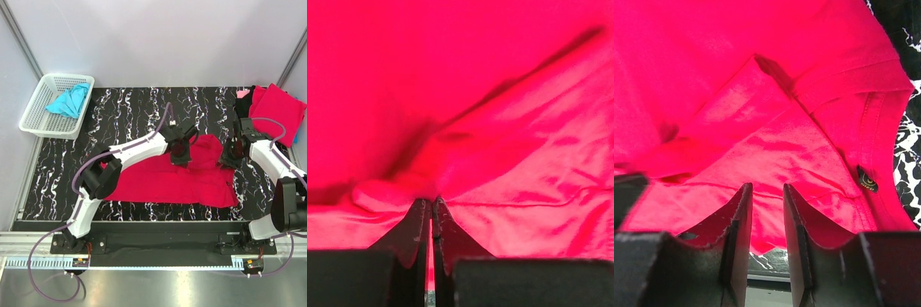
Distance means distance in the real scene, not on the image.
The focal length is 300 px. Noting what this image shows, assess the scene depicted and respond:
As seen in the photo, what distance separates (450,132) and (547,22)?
0.257ft

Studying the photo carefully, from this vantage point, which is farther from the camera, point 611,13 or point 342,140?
point 611,13

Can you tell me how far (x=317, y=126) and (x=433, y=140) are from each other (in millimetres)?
63

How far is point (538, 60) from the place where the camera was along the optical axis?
173 millimetres

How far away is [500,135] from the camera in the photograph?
0.18 meters

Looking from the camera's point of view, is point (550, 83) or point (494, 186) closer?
point (550, 83)

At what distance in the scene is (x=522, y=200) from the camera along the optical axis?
22.0 centimetres

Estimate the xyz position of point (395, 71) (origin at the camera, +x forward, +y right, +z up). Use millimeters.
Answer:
(147, -32, 41)

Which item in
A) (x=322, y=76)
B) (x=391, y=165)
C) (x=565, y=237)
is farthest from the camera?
(x=565, y=237)

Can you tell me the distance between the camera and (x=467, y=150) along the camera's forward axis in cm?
17.6

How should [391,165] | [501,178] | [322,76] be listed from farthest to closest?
[501,178] > [391,165] > [322,76]

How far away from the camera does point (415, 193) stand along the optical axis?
0.17 meters

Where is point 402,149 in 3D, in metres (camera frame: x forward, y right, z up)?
(0.169, -0.034, 0.002)

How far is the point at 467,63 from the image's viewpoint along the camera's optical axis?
15.9 cm

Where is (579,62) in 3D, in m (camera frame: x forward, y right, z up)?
(0.177, 0.068, 0.052)

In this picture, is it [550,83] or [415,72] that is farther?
[550,83]

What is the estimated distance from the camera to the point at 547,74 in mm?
174

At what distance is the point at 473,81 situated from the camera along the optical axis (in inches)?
6.51

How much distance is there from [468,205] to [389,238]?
0.387 ft

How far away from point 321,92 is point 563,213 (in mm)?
202

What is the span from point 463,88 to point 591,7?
0.08 metres

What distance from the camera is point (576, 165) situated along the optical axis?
224 millimetres

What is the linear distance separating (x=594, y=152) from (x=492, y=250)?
170mm
